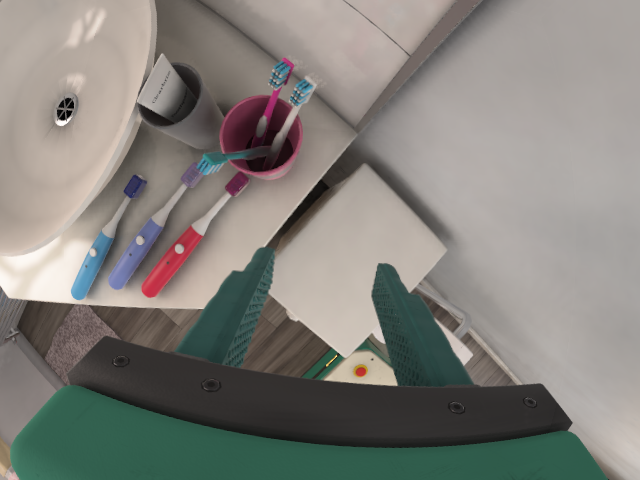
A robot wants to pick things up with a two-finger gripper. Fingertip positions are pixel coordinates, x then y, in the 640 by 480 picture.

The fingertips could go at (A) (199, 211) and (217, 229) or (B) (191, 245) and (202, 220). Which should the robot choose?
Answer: A

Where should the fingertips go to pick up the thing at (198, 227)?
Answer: [[182, 224], [206, 248]]

